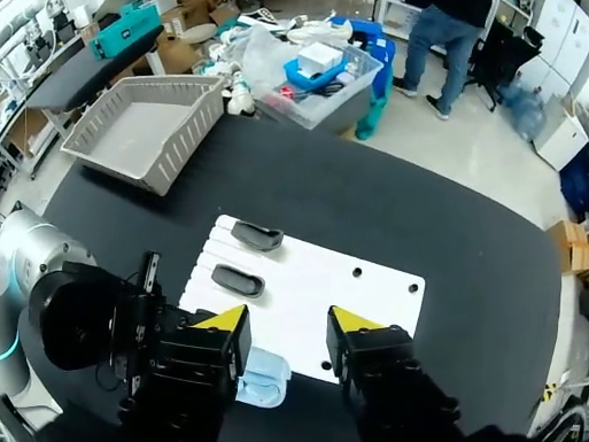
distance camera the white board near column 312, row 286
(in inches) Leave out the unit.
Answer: 11.4
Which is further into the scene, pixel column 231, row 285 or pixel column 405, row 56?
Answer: pixel column 405, row 56
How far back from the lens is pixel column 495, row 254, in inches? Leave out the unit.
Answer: 12.0
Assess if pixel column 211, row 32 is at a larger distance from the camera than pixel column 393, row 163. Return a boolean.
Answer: True
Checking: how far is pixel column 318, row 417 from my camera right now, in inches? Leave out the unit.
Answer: 8.9
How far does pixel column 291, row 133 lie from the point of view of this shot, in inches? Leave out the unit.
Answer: 16.1
